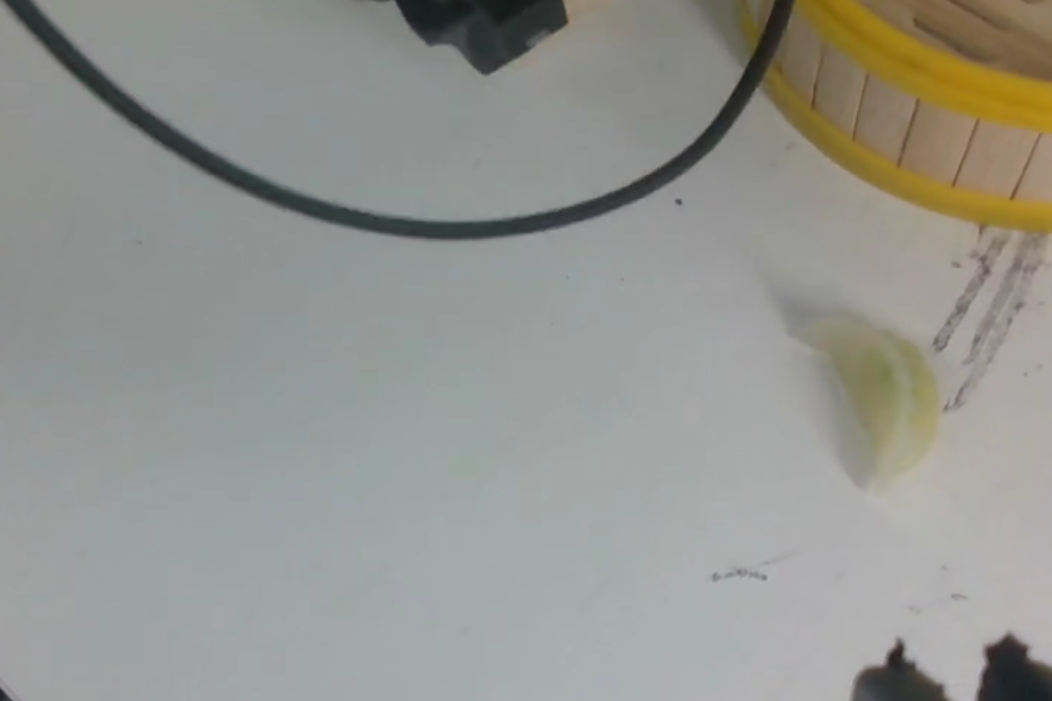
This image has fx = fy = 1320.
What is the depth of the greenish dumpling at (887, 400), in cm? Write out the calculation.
Real size ≈ 5.1 cm
Endpoints: (850, 318), (917, 463)
Size in the image = √((917 − 850)² + (463 − 318)²) = 160 px
Distance = focal length × real size / size in the image = 1320 × 5.1 / 160 = 42.1 cm
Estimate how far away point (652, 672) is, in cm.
40.6
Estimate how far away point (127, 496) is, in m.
0.460
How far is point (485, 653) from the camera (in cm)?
41.6
